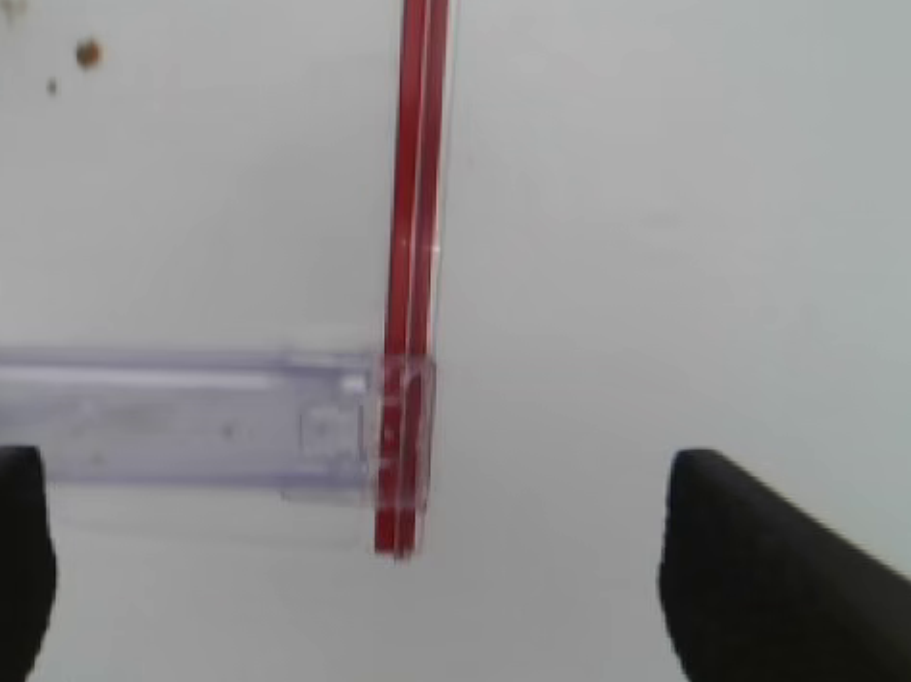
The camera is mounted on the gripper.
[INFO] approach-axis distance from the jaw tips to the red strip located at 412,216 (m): 0.107
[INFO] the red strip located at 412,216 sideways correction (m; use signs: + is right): +0.013
